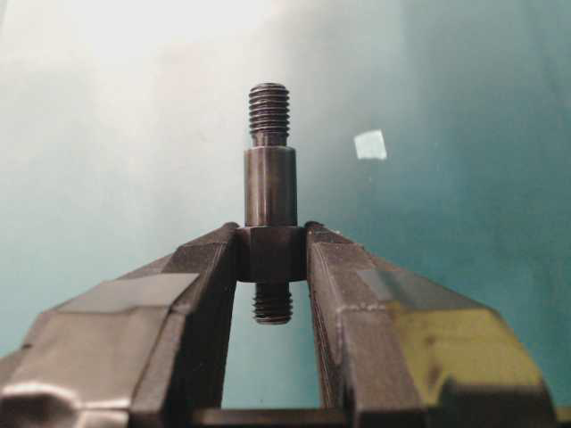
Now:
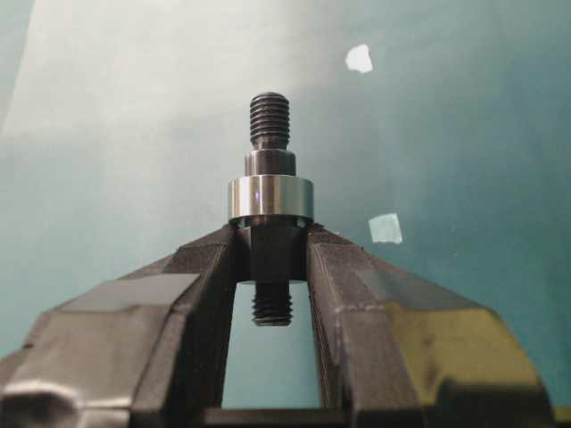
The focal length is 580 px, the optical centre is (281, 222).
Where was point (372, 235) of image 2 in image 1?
[357, 151]
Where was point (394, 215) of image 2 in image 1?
[379, 131]
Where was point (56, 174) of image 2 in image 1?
[47, 99]
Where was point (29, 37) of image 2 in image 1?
out of view
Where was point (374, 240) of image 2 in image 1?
[359, 155]
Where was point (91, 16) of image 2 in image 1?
out of view
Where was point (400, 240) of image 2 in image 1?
[384, 154]
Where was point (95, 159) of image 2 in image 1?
[85, 84]
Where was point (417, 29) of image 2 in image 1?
out of view
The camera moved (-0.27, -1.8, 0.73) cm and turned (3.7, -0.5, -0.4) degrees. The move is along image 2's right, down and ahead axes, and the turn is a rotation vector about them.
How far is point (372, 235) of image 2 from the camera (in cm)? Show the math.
Match in image 1: (357, 151)
Lens distortion: small
Without the rotation = (357, 151) rotated by (-3.7, 0.5, 0.4) degrees = (362, 189)
Shift in y = 189 - 235 = -46 px
Pixels from centre = 189 - 222 = -33 px
Depth = (focal length * move down - pixels from centre * move ahead) / shift = (580 * (-1.8) - (-33) * 0.73) / (-46) = (-1044 - (-24.09)) / (-46) = -1019.91 / (-46) = 22.2 cm
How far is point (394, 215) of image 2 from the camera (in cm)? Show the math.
Match in image 1: (379, 131)
Lens distortion: small
Without the rotation = (379, 131) rotated by (-3.7, 0.5, 0.4) degrees = (384, 170)
Shift in y = 170 - 215 = -45 px
Pixels from centre = 170 - 222 = -52 px
Depth = (focal length * move down - pixels from centre * move ahead) / shift = (580 * (-1.8) - (-52) * 0.73) / (-45) = (-1044 - (-37.96)) / (-45) = -1006.04 / (-45) = 22.4 cm
